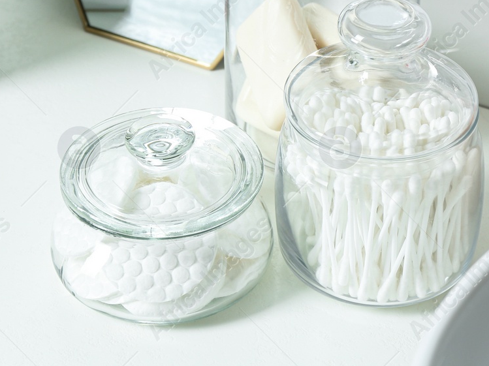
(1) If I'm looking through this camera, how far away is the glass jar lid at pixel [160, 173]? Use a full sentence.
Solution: From the lens, the glass jar lid at pixel [160, 173] is about 746 millimetres away.
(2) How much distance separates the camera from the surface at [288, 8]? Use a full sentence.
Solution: From the lens, the surface at [288, 8] is about 802 millimetres away.
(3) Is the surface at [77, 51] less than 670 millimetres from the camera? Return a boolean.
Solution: false
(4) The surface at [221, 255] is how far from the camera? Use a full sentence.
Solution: The camera sees the surface at [221, 255] at a depth of 742 millimetres.
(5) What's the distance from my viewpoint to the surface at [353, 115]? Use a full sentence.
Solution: Along the camera's viewing axis, the surface at [353, 115] is 727 millimetres out.
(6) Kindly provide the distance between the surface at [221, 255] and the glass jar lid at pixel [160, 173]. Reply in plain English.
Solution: Straight-line distance, the surface at [221, 255] to the glass jar lid at pixel [160, 173]: 50 millimetres.
